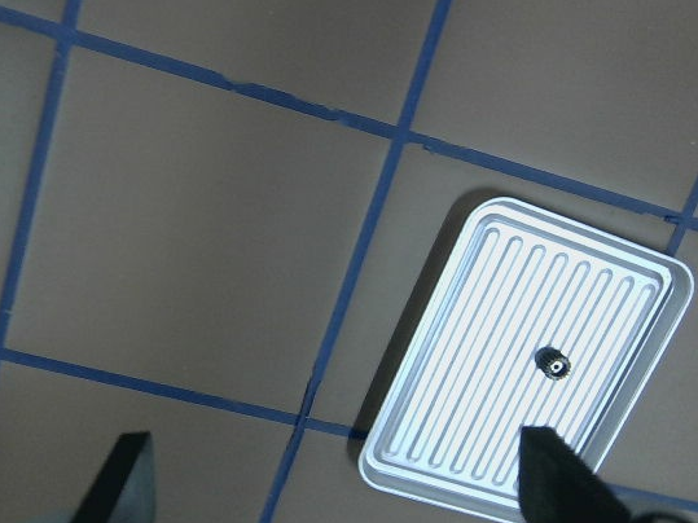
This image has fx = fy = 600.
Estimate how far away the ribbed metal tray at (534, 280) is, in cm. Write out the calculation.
Actual span: about 25.9 cm
Opposite edges: (465, 511), (591, 226)
Span in pixels = sqrt((591 - 465)^2 + (511 - 226)^2) = 312 px
Distance from the camera = focal length * actual span / span in pixels = 600 * 25.9 / 312 = 49.8 cm
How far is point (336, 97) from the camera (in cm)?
41.9
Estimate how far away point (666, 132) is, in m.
0.440
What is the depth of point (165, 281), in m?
0.445
